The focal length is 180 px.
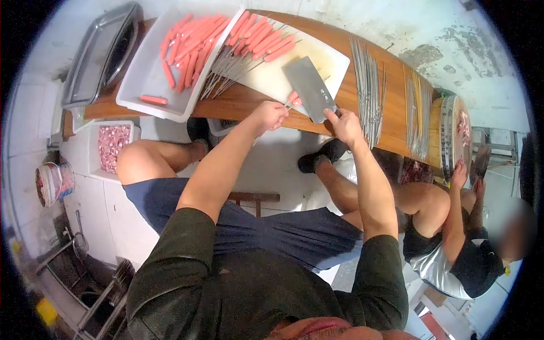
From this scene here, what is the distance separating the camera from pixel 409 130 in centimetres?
50.6

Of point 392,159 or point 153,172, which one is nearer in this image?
point 153,172

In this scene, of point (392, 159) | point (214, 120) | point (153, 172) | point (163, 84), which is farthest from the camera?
point (392, 159)

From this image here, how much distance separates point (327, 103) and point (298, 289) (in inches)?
18.82

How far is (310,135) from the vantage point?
793 mm

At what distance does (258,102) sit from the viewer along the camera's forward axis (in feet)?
1.548

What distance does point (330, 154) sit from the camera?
716 millimetres

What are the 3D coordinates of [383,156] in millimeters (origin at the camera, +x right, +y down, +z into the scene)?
(618, -105, 761)

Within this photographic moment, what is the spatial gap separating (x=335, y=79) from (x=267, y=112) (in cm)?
25.5

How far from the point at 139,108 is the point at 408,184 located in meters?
1.223

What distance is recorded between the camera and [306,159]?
2.648 feet

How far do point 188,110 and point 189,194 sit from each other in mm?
220

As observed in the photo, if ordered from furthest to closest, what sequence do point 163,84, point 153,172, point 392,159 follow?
point 392,159
point 163,84
point 153,172

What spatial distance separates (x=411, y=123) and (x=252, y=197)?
788mm

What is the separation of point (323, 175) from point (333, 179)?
5.5 cm

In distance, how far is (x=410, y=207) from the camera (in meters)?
0.538

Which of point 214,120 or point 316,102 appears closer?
point 316,102

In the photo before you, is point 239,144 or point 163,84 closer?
point 239,144

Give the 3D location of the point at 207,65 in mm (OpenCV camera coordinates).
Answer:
(-147, -281, 358)

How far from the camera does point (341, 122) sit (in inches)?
15.86

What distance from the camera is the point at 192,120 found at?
722mm

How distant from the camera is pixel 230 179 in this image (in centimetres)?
36.3

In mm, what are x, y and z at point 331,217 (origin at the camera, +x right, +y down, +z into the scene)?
(193, 120, 484)
